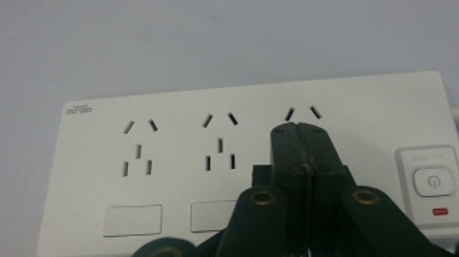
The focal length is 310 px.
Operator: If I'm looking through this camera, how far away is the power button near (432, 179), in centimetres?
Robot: 14.5
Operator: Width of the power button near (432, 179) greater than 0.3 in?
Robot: Yes.
